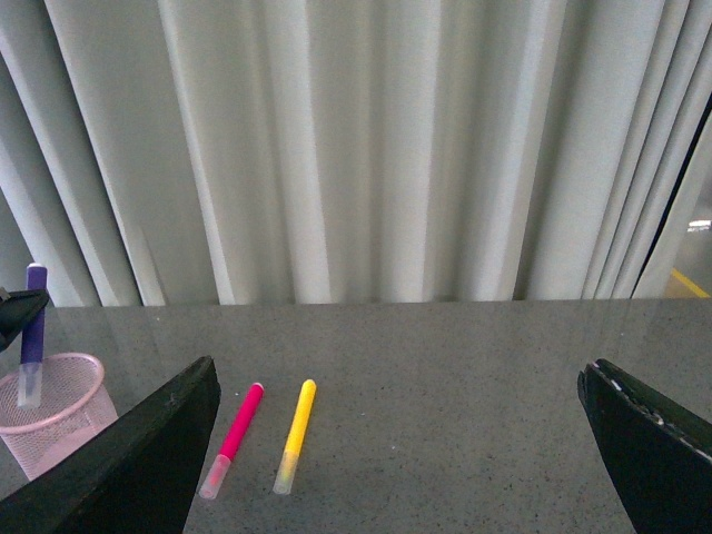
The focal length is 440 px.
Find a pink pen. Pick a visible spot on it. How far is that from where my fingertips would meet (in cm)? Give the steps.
Where the fingertips would meet: pixel (391, 371), depth ≈ 10.0 cm
Pink pen: pixel (226, 455), depth ≈ 41.4 cm
Forward = object depth - fingertip depth = 41.4 - 10.0 = 31.4 cm
Right of the fingertips ≈ -13.0 cm
Down from the fingertips ≈ 15.0 cm
Total distance = √(forward² + right² + down²) = √(31.4² + (-13.0)² + 15.0²) = 37.1 cm
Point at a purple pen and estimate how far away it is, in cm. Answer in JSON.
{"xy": [33, 334], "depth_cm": 37.8}
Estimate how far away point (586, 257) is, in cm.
62.1
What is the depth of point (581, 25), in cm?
50.2
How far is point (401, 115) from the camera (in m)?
0.554
